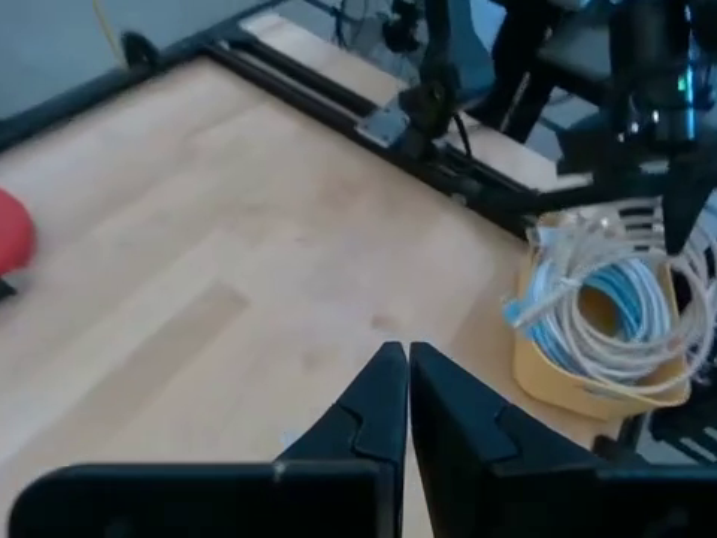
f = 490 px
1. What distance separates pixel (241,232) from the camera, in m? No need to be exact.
About 0.54 meters from the camera.
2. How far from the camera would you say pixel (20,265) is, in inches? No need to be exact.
Maybe 18 inches.
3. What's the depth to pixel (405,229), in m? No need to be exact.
Close to 0.59 meters.
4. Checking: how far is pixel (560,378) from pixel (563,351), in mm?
They're about 25 millimeters apart.
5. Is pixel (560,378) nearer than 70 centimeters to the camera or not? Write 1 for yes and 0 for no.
1
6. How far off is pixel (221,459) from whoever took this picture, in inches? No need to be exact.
It's 16 inches away.
